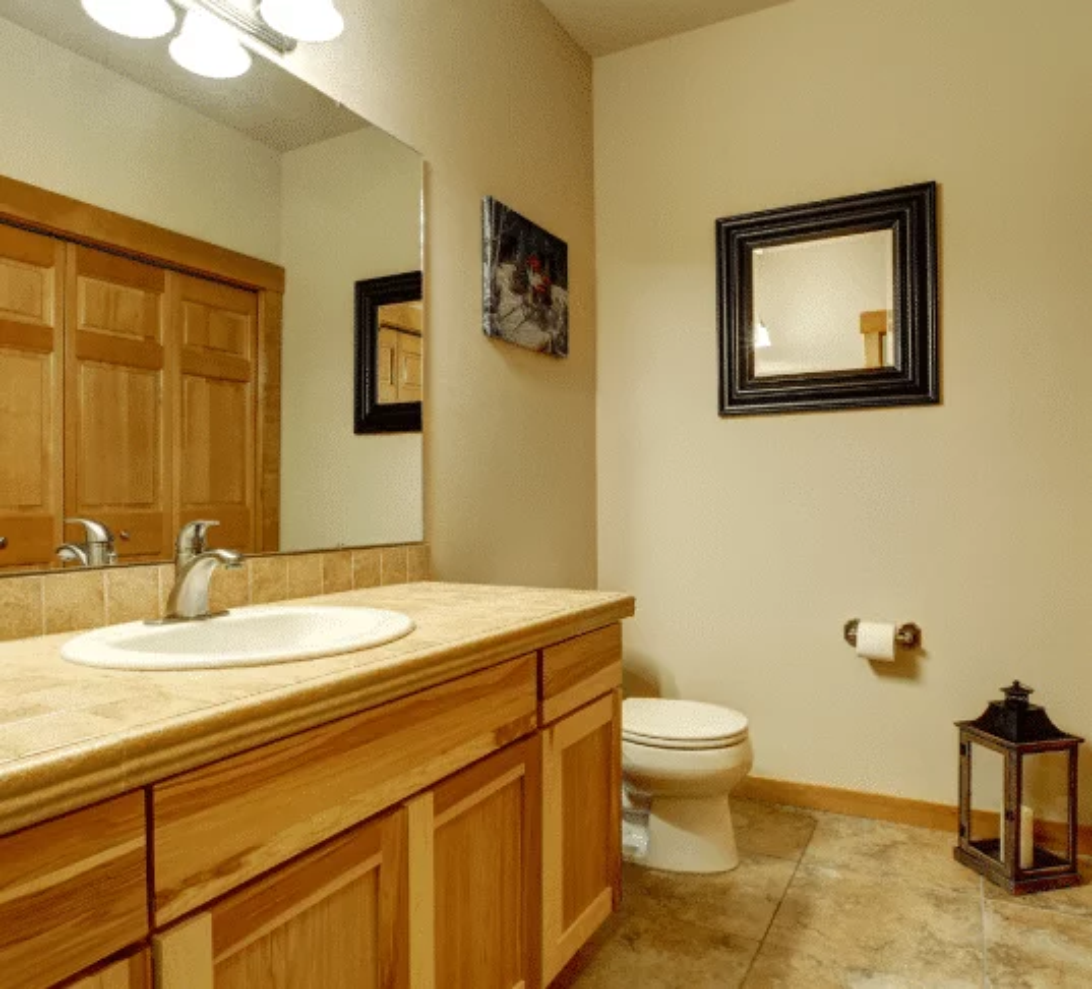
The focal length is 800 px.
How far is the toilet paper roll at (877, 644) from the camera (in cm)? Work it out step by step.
Edges: (875, 621), (875, 660)
Actual size ≈ 11.8 cm
Size in pixels = 660 − 621 = 39 px
Distance from the camera = focal length × actual size / size in pixels = 800 × 11.8 / 39 = 242.1 cm
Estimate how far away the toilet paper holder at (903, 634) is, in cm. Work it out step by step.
Edges: (842, 631), (921, 636)
Actual size ≈ 24.0 cm
Size in pixels = √((921 − 842)² + (636 − 631)²) = 79 px
Distance from the camera = focal length × actual size / size in pixels = 800 × 24.0 / 79 = 243.0 cm
